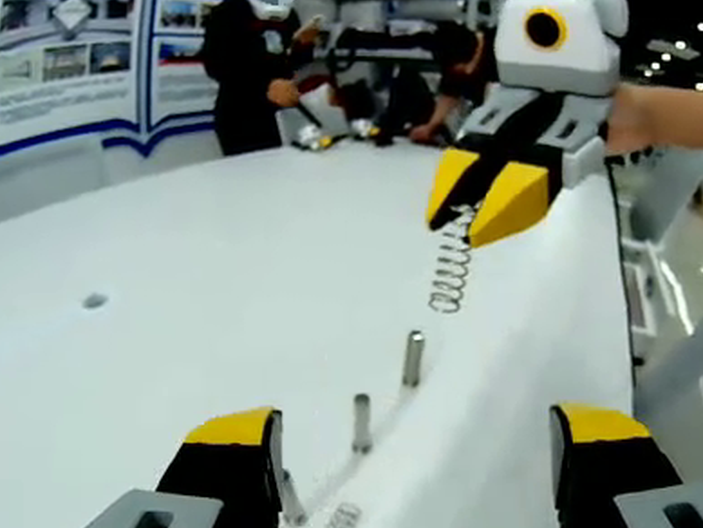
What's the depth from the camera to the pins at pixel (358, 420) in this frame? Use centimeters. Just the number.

25.6

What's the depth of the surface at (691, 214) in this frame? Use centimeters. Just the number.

334.0

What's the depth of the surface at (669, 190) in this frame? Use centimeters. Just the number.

88.1

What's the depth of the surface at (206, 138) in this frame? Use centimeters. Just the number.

234.7

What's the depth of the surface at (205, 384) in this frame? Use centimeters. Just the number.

33.1

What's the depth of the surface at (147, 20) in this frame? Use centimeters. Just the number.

164.0

